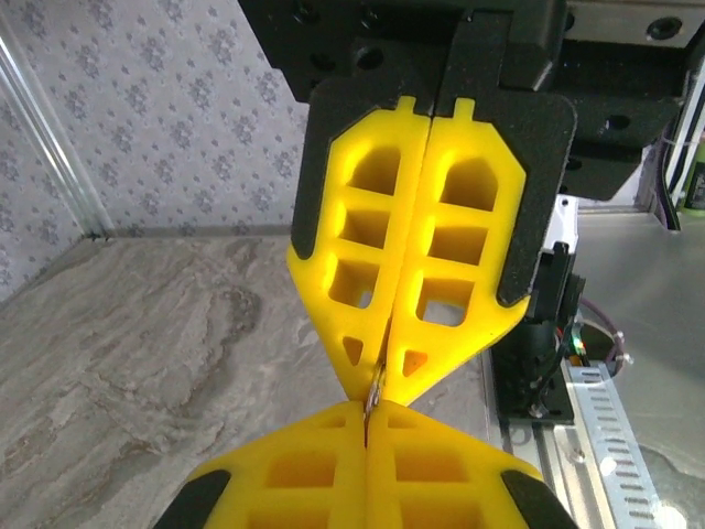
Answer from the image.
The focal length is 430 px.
The camera sees pixel <14, 200> at a depth of 28.4 inches.
Between pixel <65, 15> and pixel <457, 254>, the one closer to the camera is pixel <457, 254>.
The real-world distance between pixel <26, 409> and pixel <457, 254> is approximately 23.5 inches.
By my estimate, pixel <624, 110> is 4.0 inches from the camera.
The estimated depth of pixel <26, 409> from the camera is 19.6 inches.
Pixel <333, 283> has a depth from the camera of 3.7 inches.
